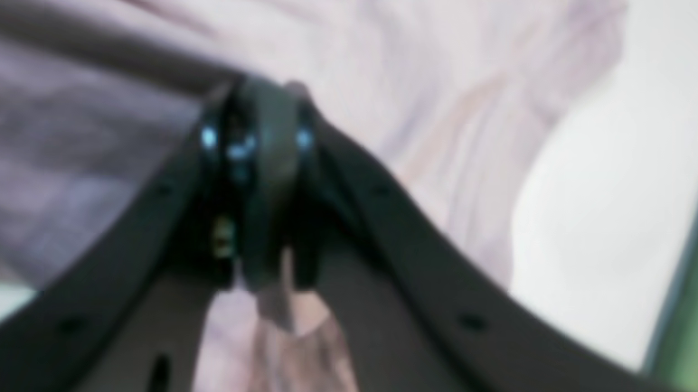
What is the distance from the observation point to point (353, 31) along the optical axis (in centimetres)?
18.5

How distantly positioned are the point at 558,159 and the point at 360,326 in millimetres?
170

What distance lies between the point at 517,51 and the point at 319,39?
0.09m

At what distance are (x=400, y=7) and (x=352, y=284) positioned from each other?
5.47 inches

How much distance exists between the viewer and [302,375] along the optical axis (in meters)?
0.18

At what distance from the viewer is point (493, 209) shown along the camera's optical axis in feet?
0.70

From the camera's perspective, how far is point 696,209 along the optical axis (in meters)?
0.26

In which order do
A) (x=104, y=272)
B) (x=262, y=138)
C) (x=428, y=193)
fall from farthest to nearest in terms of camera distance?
(x=428, y=193), (x=262, y=138), (x=104, y=272)

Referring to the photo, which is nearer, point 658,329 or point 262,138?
point 262,138

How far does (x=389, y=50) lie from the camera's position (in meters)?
0.19

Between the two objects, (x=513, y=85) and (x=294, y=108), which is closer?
(x=294, y=108)

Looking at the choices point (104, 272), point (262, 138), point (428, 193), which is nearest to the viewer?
point (104, 272)

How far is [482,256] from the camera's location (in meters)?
0.21

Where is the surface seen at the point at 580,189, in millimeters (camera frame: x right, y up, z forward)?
(99, 4, 233)

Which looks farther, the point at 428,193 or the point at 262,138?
the point at 428,193

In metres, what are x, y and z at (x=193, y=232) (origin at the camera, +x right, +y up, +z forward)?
(-0.027, -0.006, 0.084)

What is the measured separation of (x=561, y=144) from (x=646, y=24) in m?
0.07

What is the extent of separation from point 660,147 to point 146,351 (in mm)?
254

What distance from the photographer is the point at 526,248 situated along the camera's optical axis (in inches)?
8.78

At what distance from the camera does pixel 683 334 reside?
260 millimetres

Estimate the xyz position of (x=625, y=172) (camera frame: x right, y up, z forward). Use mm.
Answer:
(122, 12, 242)

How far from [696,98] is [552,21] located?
90 millimetres

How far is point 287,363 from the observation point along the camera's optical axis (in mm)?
181
